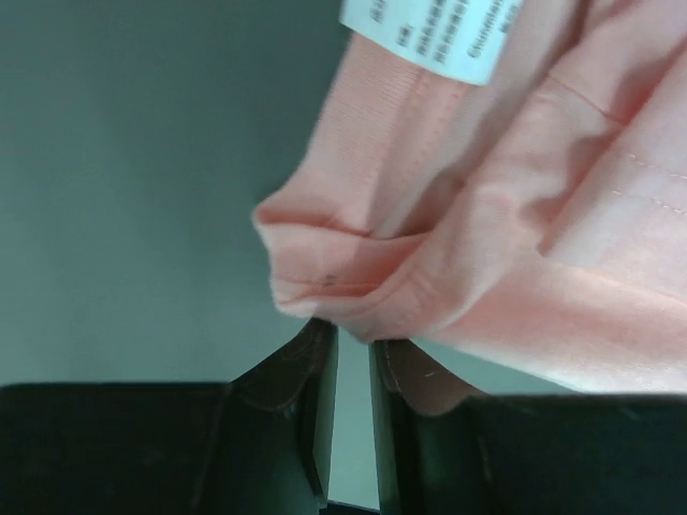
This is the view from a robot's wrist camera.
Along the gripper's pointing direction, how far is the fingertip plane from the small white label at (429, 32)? 0.7cm
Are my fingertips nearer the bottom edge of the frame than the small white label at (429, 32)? Yes
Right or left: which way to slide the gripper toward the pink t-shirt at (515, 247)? Right
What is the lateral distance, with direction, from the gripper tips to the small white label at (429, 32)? Right: 1.5cm
